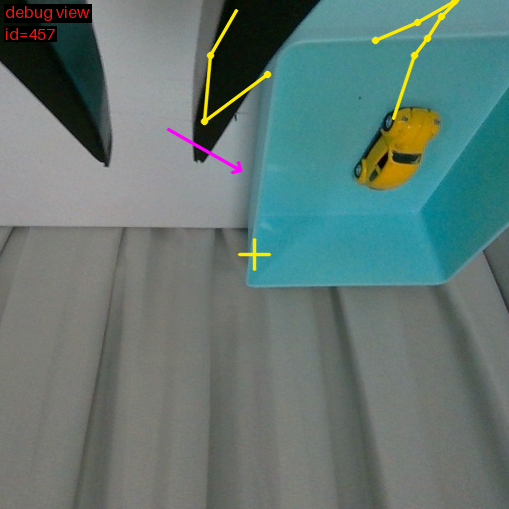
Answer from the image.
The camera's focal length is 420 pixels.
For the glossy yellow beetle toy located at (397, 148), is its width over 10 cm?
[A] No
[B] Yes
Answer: [A]
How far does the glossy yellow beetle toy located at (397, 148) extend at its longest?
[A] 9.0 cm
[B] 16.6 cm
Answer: [A]
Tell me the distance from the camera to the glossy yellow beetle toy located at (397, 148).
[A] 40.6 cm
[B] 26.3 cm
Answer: [A]
